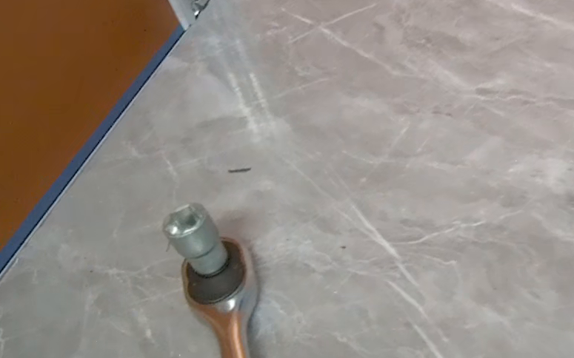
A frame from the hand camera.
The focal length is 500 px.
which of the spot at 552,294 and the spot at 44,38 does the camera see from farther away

The spot at 44,38.

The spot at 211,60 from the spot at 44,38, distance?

9.5 cm.

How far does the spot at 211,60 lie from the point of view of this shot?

36.2 cm.

